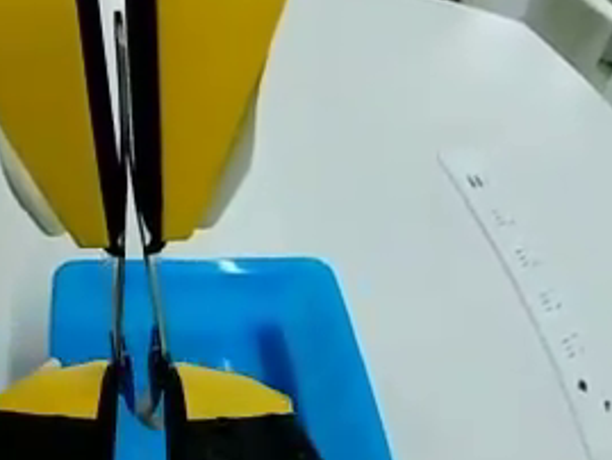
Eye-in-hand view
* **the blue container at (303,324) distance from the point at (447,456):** 12cm
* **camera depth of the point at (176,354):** 22cm
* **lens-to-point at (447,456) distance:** 24cm
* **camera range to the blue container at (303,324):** 23cm
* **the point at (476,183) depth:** 41cm
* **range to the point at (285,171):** 34cm
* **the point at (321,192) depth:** 34cm
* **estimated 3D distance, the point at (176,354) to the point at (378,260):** 15cm
